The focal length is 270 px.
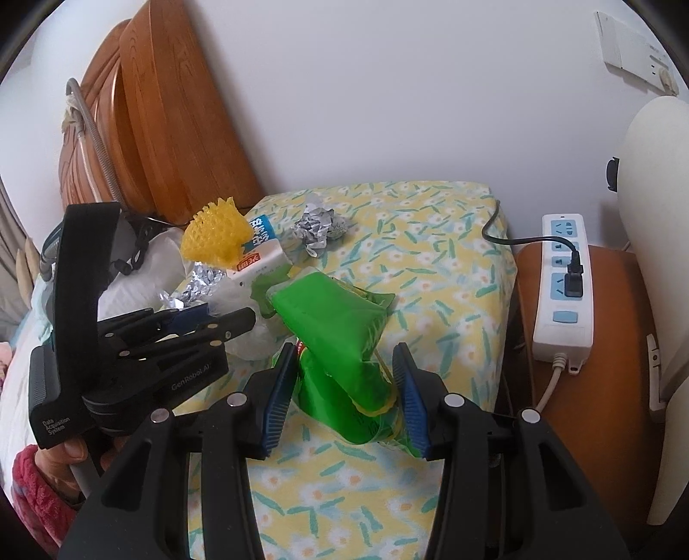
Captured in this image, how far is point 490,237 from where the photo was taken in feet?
0.72

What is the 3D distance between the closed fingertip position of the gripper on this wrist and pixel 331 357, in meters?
0.05

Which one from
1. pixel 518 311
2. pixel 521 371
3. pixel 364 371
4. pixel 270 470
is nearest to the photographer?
pixel 364 371

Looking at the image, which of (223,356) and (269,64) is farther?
(269,64)

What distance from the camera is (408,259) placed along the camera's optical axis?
9.95 inches

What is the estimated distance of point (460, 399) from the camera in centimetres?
7.5

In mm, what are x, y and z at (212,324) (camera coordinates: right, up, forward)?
(-87, -27, 160)

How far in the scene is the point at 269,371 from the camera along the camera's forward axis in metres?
0.10

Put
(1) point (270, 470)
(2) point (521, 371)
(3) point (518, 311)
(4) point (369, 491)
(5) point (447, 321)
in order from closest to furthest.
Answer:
1. (4) point (369, 491)
2. (1) point (270, 470)
3. (5) point (447, 321)
4. (2) point (521, 371)
5. (3) point (518, 311)

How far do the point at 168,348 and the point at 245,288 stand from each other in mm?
105

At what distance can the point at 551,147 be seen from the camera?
0.25 meters

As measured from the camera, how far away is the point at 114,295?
0.990ft

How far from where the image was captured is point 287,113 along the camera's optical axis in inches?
14.75

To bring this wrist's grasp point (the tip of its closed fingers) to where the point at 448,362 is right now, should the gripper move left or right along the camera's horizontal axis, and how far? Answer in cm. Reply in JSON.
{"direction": "right", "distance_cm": 7.1}

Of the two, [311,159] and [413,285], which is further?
[311,159]

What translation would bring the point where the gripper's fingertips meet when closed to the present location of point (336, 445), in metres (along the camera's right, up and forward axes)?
(-0.005, -0.068, 0.020)

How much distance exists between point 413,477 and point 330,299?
119 millimetres

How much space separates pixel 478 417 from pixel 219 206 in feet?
0.79

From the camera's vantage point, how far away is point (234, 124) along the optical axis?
1.370 feet

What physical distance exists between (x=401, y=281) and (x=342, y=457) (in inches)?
6.11

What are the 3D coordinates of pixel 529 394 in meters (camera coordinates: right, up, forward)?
(0.179, -0.107, 0.193)

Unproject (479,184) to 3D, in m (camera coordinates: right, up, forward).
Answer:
(0.189, 0.139, 0.318)

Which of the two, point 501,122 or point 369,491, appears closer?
point 369,491

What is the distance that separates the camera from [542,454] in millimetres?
49

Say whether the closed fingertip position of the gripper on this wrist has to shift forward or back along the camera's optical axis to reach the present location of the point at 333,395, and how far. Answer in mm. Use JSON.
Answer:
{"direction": "back", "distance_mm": 36}

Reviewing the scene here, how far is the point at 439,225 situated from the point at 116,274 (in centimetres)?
53.0

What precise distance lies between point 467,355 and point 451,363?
1.3 cm
